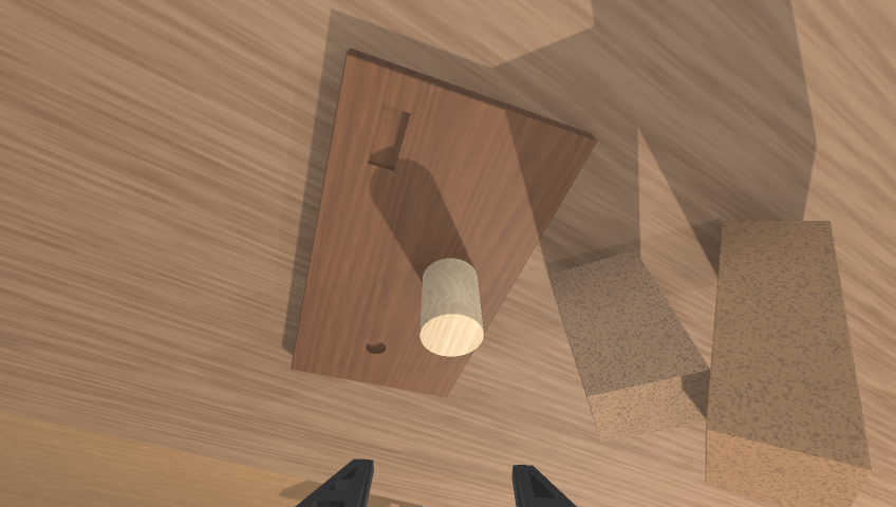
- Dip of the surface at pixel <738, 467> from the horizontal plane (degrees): 30
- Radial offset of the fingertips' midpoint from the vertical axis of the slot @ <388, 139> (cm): 4.7
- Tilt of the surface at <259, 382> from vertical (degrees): 90
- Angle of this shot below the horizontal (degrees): 52
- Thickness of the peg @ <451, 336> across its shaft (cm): 3.1
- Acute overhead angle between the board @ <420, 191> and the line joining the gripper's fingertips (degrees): 72
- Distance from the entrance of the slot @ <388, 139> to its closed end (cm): 0.3
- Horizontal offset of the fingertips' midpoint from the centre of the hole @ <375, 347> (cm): 10.9
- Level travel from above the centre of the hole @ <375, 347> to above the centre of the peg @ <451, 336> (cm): 7.6
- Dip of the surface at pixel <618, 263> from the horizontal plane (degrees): 90
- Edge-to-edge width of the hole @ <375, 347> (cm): 1.3
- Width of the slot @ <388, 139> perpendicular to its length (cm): 1.2
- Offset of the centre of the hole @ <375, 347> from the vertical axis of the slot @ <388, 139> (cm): 14.3
